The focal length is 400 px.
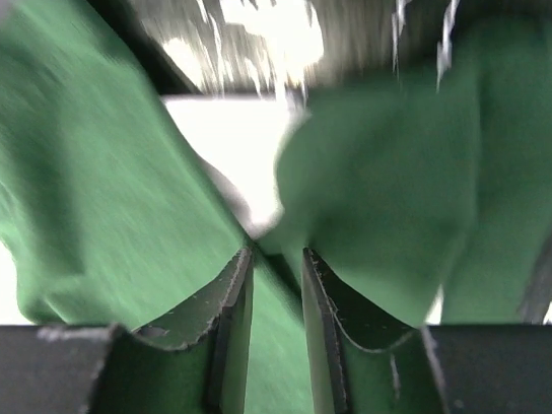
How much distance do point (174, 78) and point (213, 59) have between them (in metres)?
0.019

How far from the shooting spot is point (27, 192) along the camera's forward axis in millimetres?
193

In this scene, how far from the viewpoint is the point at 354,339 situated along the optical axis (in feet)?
0.217

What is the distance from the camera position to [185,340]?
0.067m

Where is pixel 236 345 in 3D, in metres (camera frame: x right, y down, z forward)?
(-0.010, 0.034, 0.098)

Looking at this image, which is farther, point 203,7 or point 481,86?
point 203,7

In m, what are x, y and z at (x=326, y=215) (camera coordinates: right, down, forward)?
(0.017, 0.003, 0.135)

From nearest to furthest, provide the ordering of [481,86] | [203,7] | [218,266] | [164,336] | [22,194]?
1. [164,336]
2. [481,86]
3. [203,7]
4. [218,266]
5. [22,194]

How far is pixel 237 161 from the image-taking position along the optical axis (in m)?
0.144

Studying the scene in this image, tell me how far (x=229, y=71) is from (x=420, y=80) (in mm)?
58

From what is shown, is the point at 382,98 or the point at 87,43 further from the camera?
the point at 87,43

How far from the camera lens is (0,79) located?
0.166 meters

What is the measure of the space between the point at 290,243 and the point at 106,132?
0.087m

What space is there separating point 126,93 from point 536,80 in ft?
0.417

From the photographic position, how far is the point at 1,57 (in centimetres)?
16.1

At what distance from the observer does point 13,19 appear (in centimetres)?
14.6

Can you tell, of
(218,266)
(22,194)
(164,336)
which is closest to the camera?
(164,336)

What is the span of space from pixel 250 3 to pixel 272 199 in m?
0.065

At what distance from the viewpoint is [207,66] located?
128 mm

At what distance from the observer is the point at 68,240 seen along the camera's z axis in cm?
21.2

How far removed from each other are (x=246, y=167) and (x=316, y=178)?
2.8 cm

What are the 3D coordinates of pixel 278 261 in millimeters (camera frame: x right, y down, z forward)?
(1, 22, 159)

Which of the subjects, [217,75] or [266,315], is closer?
[217,75]
